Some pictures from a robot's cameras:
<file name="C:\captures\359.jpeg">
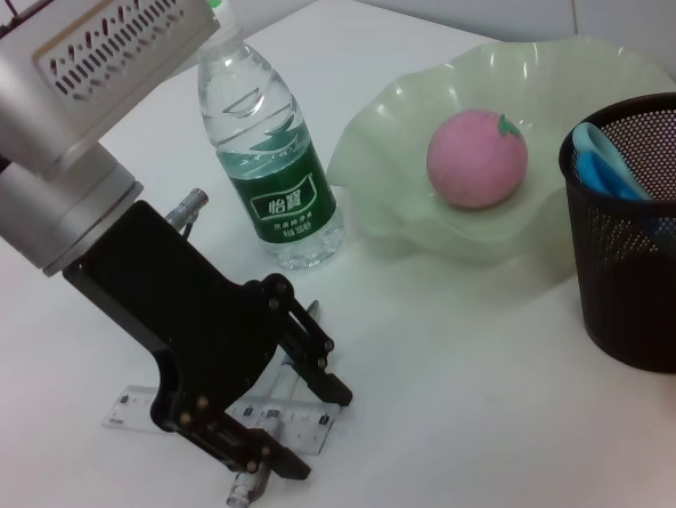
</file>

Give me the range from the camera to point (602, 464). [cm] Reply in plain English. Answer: The camera's distance to point (602, 464) comes out to 30.1 cm.
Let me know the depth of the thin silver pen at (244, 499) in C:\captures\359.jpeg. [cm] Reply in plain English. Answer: The thin silver pen at (244, 499) in C:\captures\359.jpeg lies at roughly 33.7 cm from the camera.
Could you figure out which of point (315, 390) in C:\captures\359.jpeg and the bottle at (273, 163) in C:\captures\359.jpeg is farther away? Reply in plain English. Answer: Depth comparison of point (315, 390) in C:\captures\359.jpeg and the bottle at (273, 163) in C:\captures\359.jpeg: the farther is the bottle at (273, 163) in C:\captures\359.jpeg.
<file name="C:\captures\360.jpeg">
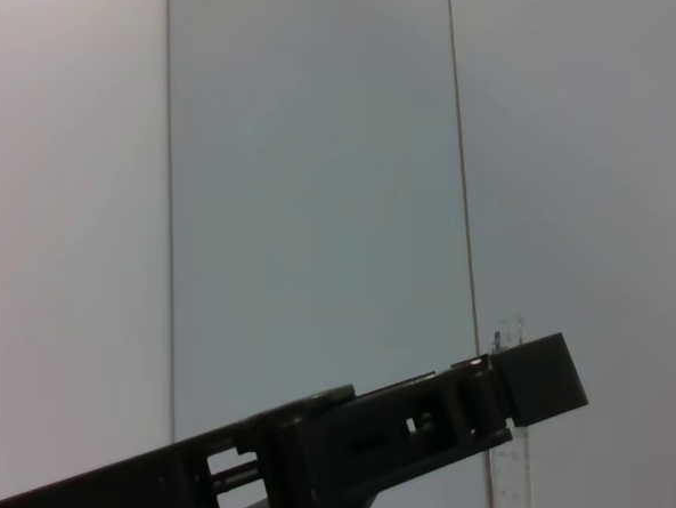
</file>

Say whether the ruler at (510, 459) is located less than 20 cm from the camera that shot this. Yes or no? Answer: No
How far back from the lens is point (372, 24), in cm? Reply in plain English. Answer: The z-distance from the camera to point (372, 24) is 61.6 cm.
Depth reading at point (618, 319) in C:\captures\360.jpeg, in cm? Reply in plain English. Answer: The camera is separated from point (618, 319) in C:\captures\360.jpeg by 44.0 cm.
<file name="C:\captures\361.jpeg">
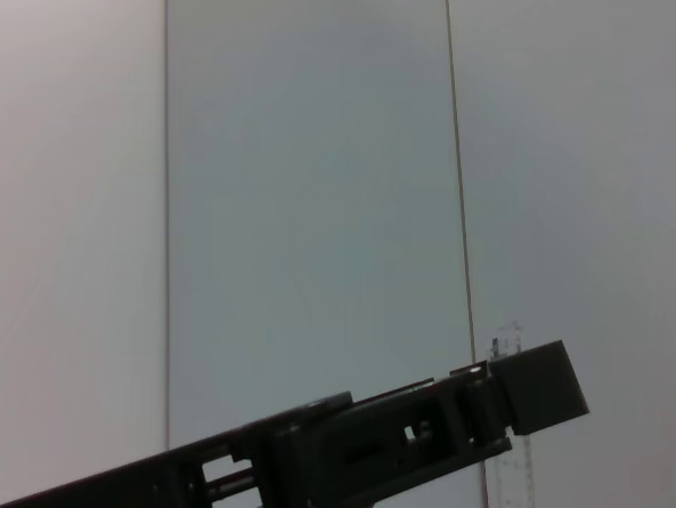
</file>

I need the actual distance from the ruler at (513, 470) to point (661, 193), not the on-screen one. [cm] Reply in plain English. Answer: Between the ruler at (513, 470) and point (661, 193), the distance is 20.7 cm.
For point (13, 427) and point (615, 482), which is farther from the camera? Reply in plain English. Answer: Of the two, point (13, 427) and point (615, 482), the farther is point (13, 427).
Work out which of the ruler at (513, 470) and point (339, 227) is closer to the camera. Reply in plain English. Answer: Between the ruler at (513, 470) and point (339, 227), the one that comes first in depth is the ruler at (513, 470).
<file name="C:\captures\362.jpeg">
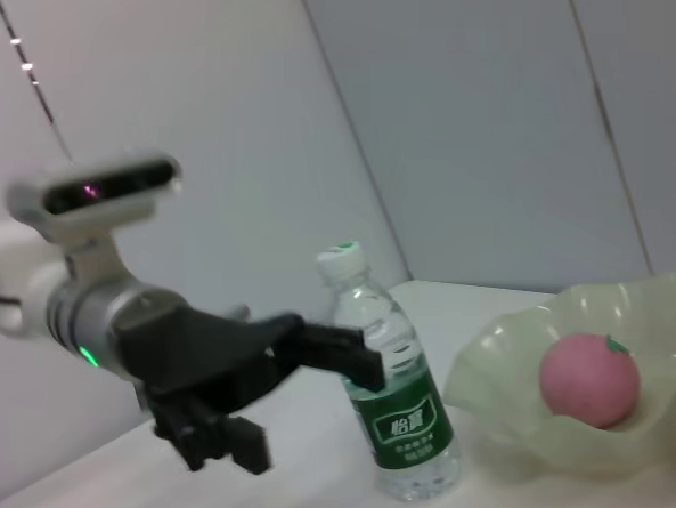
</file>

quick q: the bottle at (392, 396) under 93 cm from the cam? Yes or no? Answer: Yes
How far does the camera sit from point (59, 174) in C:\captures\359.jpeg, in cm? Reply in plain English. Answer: The distance between the lens and point (59, 174) in C:\captures\359.jpeg is 23.3 cm.
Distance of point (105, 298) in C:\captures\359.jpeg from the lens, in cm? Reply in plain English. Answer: Measured from the camera, point (105, 298) in C:\captures\359.jpeg is 26.3 cm away.
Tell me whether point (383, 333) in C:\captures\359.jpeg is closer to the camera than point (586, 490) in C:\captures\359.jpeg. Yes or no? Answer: No
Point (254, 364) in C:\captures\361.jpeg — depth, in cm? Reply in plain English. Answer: Measured from the camera, point (254, 364) in C:\captures\361.jpeg is 67.3 cm away.
